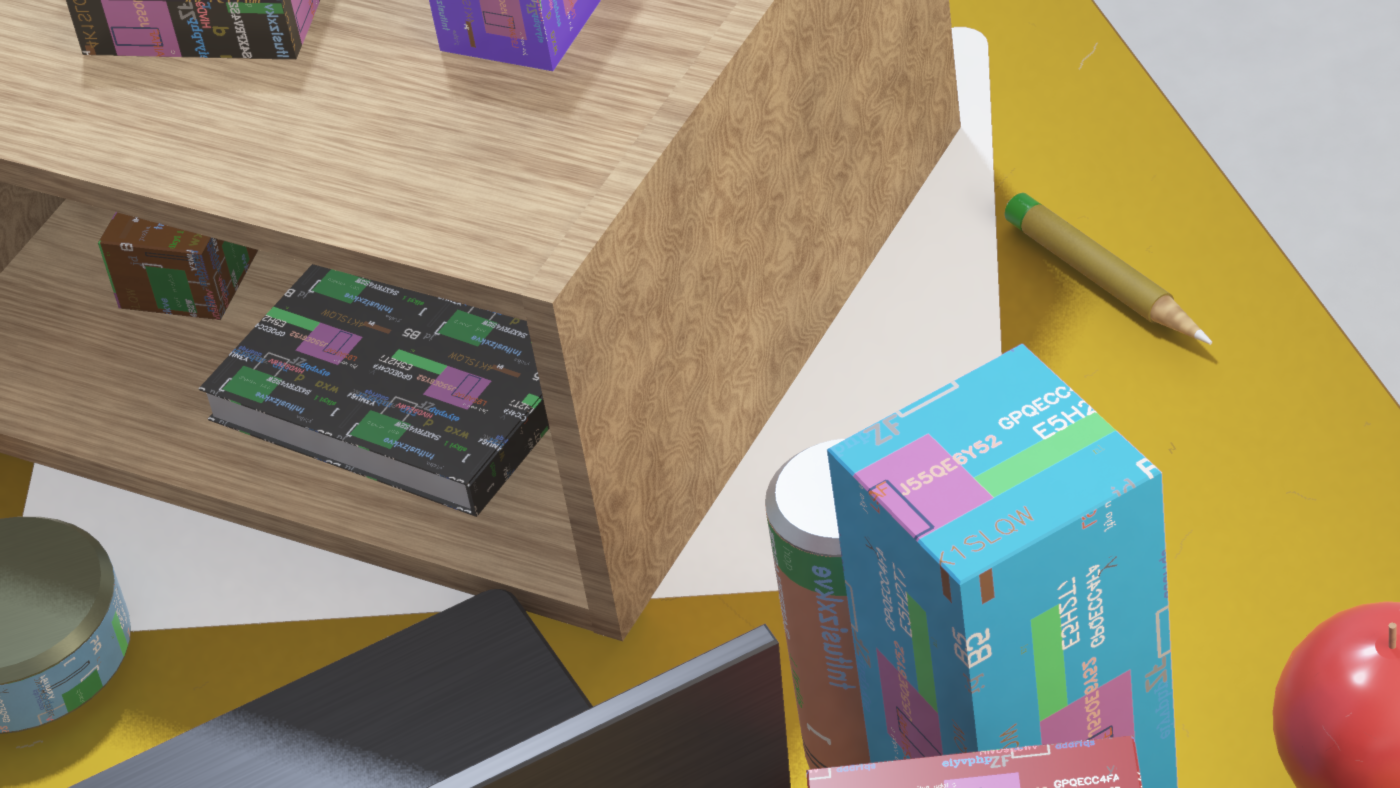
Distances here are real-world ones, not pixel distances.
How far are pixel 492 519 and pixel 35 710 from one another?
18.4cm

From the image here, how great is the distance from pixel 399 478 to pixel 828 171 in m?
0.203

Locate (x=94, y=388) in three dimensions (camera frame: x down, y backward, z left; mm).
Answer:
(-2, -1462, 242)

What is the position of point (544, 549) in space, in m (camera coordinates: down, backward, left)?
(0.058, -1.367, 0.058)

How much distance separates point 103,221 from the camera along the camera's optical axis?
1.535 metres

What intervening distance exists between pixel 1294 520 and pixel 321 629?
364 millimetres

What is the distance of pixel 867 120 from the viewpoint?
143.6 centimetres

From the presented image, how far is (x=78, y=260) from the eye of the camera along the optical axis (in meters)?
1.519

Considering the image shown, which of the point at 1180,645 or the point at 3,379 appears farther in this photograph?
the point at 3,379

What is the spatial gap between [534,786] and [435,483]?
1.205 ft

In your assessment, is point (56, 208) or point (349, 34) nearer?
point (349, 34)

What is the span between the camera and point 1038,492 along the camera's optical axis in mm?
1102

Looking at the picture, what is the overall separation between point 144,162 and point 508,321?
7.25 inches

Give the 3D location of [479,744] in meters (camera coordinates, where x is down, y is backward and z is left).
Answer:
(0.125, -1.303, 0.079)

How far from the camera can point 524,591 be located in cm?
135.4

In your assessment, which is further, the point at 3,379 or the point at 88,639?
the point at 3,379

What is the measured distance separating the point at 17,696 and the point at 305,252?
20.3cm

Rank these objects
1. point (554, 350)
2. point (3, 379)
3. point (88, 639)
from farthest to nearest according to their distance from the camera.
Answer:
point (3, 379) > point (88, 639) > point (554, 350)

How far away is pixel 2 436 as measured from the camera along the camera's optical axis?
1.451 metres

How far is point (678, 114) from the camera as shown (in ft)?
4.231

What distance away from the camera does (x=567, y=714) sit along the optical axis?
4.290ft

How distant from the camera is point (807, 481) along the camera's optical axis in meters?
1.205

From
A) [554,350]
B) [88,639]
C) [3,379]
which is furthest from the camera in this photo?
[3,379]
